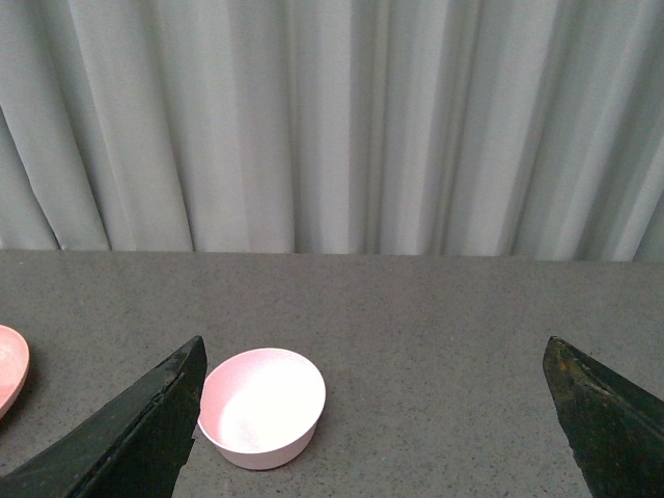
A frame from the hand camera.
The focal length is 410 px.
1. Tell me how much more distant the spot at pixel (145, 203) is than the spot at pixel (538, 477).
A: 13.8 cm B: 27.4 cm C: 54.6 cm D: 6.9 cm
B
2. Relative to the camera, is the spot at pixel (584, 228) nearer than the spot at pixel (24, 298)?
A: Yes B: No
B
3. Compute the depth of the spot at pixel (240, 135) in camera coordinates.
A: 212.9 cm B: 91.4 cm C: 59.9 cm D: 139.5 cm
C
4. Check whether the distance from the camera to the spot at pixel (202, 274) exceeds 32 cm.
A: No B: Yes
B
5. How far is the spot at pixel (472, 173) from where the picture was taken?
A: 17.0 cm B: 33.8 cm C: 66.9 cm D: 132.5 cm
C
